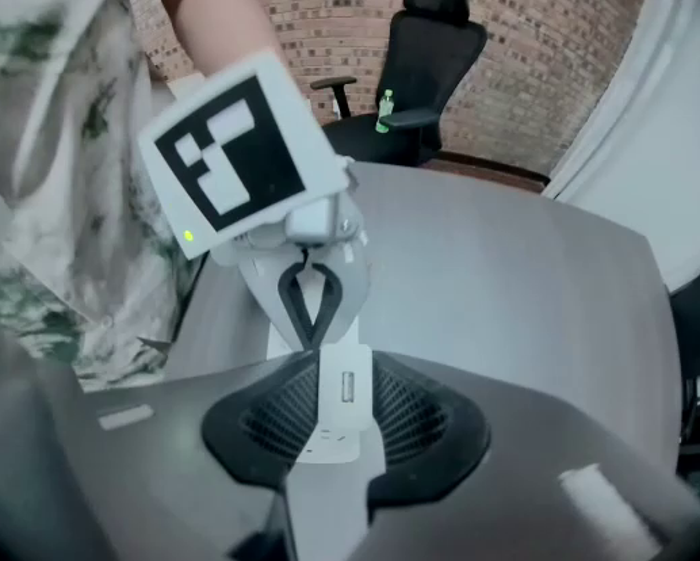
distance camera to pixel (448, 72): 16.6 in
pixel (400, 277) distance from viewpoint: 8.9 in
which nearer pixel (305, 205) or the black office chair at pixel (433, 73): pixel (305, 205)
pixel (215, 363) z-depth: 8.4 in
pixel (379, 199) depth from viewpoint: 10.5 in
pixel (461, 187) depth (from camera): 10.9 in
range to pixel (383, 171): 11.6 in
